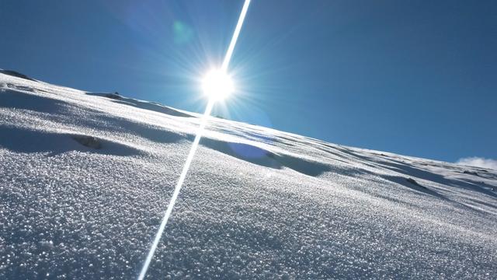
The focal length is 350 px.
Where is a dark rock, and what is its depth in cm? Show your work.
Location: (88, 141)
Opposite edges: (72, 136), (101, 145)
Apparent span = sqrt((101 - 72)**2 + (145 - 136)**2) = 30 px
Physical span ~ 22.0 cm
Distance from the camera = focal length * physical span / apparent span = 350 * 22.0 / 30 = 256.7 cm
